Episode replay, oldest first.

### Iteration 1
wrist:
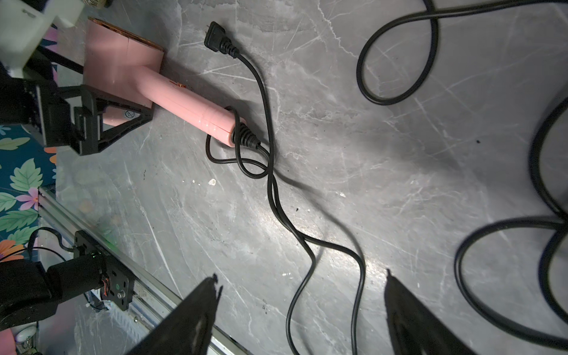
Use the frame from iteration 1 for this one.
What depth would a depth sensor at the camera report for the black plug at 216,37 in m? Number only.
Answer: 0.243

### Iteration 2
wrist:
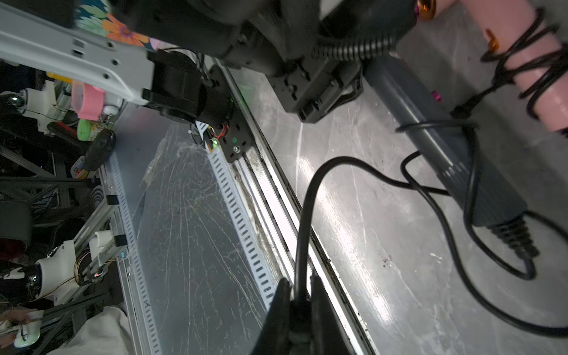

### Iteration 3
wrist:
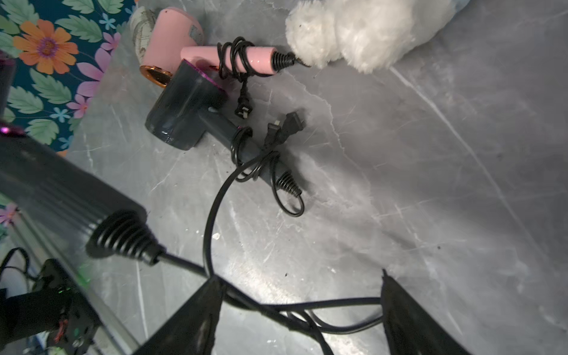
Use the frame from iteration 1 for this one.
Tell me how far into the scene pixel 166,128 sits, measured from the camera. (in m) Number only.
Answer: 0.318

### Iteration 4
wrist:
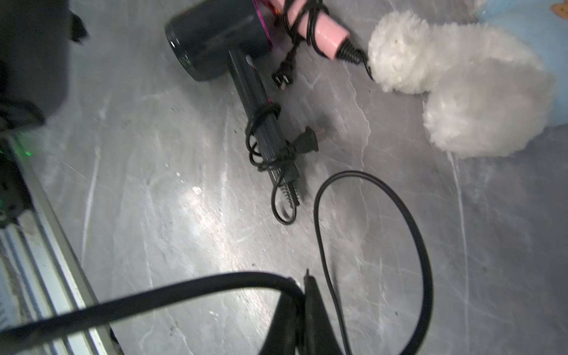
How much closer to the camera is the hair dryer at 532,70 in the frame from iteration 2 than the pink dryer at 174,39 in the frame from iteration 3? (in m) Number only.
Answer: 0.156
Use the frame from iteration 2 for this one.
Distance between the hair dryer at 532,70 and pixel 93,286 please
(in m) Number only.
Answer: 1.149

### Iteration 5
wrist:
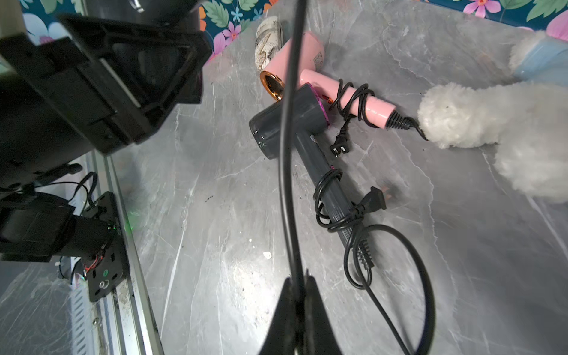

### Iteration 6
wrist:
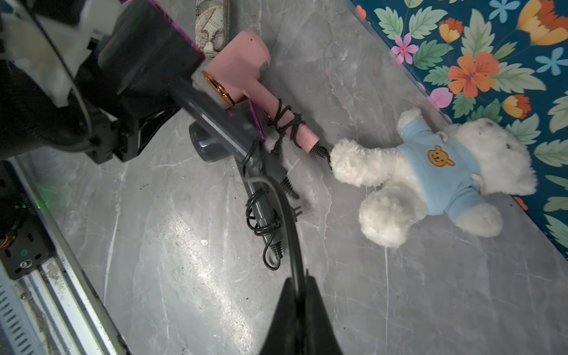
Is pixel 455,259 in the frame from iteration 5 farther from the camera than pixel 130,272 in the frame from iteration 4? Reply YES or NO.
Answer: NO
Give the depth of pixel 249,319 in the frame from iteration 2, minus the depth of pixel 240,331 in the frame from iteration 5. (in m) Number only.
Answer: 0.096
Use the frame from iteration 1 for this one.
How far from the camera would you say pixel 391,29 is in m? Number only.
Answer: 0.169
